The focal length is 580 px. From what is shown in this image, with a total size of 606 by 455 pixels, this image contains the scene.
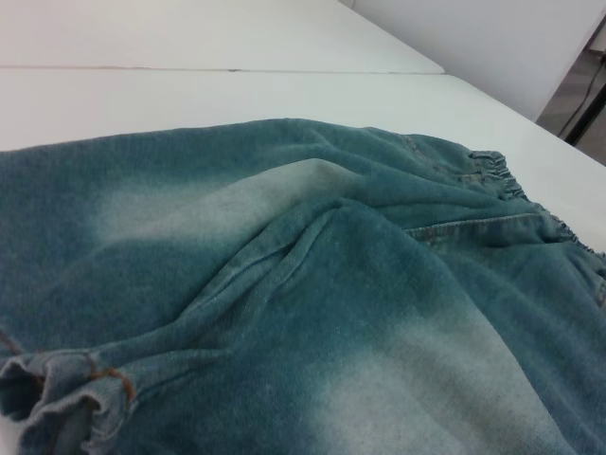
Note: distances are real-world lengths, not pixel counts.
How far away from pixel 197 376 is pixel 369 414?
0.08m

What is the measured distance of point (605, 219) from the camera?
0.61 metres

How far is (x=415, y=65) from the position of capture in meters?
0.86

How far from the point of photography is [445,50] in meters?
0.96

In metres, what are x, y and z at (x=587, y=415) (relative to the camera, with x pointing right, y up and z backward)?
(0.163, -0.104, -0.327)

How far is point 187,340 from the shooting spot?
236 millimetres

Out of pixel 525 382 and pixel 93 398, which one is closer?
pixel 93 398

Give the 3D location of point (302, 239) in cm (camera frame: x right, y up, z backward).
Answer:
(0.3, -0.5, -33.0)

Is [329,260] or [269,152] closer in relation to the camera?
[329,260]

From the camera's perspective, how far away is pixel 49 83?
0.42 meters

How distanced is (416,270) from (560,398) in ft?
0.35

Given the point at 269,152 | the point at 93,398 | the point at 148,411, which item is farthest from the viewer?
the point at 269,152

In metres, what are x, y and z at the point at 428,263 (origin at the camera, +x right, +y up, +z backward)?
(0.079, -0.020, -0.347)

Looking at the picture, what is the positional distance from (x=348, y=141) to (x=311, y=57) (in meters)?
0.30

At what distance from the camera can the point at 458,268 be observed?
40.2 centimetres

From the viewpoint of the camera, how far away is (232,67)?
58.2 cm

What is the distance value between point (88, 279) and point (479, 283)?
0.26 meters

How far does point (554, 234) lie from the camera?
46.0cm

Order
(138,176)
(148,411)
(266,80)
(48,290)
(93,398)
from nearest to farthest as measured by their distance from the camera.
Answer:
(93,398)
(148,411)
(48,290)
(138,176)
(266,80)

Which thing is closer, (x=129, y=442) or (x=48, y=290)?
(x=129, y=442)

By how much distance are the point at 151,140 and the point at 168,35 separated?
262mm

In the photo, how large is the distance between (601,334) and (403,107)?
38.1 centimetres

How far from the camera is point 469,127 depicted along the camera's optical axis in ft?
2.33
